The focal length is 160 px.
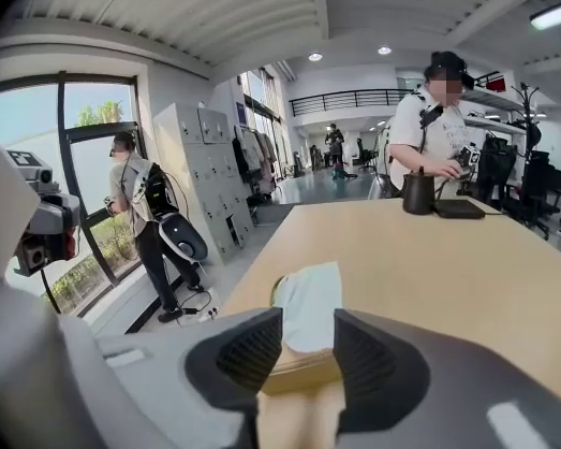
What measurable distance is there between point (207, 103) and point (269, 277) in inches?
116.43

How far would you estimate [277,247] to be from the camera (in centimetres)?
51.3

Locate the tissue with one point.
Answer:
(308, 301)

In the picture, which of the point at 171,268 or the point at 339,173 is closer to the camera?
the point at 171,268

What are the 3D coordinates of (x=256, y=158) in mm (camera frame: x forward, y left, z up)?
(2921, 457, 1222)

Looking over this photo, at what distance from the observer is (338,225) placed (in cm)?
55.6

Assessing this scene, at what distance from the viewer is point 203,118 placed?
163.6cm

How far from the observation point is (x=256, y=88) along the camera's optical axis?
4.132 metres

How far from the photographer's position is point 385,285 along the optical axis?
0.265 meters

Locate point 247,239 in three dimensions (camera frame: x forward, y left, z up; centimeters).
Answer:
(239.3, 49.3, -21.2)

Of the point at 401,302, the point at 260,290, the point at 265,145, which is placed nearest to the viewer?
the point at 401,302

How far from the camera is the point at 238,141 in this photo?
8.640 ft

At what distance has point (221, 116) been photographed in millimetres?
1922

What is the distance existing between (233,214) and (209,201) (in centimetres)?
43.2

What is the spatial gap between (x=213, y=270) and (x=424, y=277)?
1.990 metres

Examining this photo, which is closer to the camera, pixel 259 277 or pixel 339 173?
pixel 259 277

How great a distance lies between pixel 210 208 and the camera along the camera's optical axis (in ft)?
5.881

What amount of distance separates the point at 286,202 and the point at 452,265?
8.825 ft
